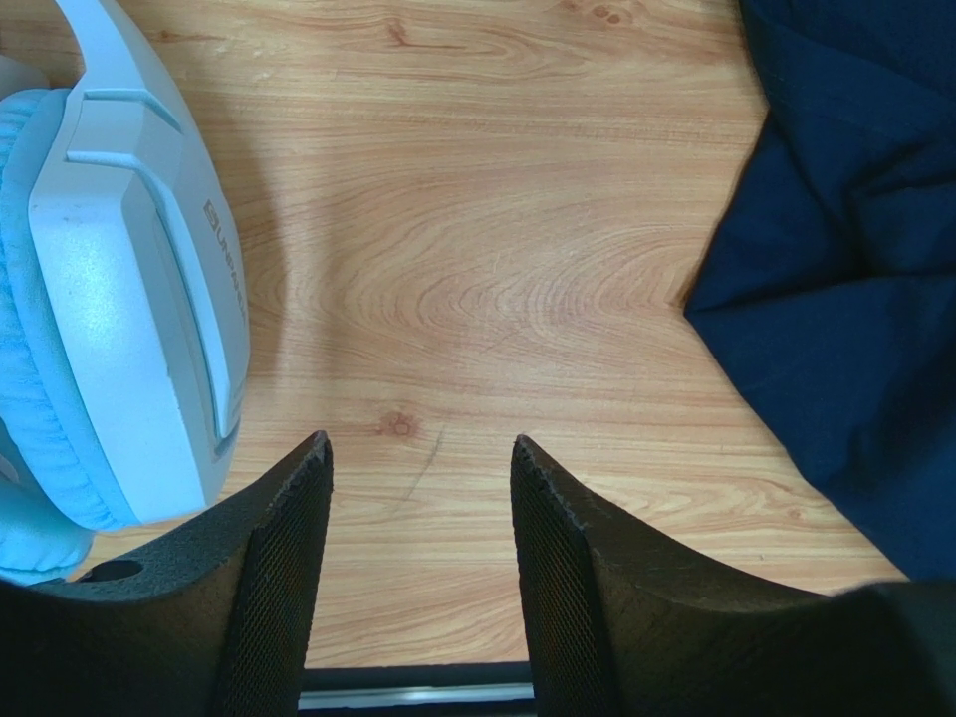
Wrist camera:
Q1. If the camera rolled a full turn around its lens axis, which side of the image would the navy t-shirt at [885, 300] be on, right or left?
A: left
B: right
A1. B

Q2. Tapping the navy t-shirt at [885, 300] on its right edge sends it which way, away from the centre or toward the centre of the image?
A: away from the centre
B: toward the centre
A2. B

